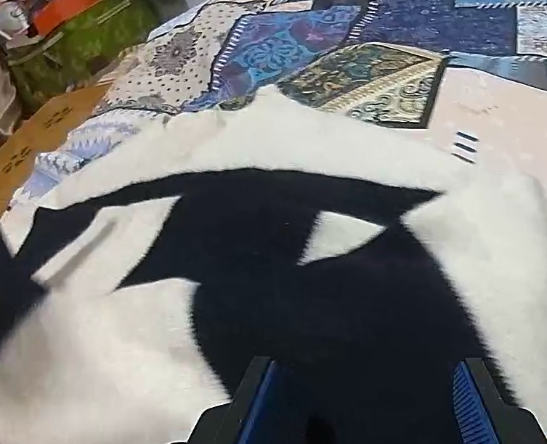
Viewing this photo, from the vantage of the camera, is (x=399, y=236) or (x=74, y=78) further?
(x=74, y=78)

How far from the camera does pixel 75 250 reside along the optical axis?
288 millimetres

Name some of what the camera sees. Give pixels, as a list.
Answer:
- sweater (304, 289)

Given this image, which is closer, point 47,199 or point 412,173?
point 412,173

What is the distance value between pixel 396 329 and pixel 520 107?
18.6 centimetres

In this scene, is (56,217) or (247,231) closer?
(247,231)

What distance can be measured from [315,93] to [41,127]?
2.538 ft

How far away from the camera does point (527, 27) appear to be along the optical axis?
0.42 meters

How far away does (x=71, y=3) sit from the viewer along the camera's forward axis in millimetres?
1368

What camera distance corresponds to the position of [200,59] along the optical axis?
658 mm

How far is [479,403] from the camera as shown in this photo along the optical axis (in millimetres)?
84

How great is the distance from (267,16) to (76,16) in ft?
3.61

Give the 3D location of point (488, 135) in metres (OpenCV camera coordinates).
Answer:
(0.122, -0.053, 0.236)

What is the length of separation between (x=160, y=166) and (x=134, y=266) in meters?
0.09

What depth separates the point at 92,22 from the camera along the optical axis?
4.727 ft

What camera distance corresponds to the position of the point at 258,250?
0.670ft

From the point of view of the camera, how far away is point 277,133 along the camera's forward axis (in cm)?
27.3

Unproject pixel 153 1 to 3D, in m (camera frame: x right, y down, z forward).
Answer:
(-0.514, -0.883, 1.610)
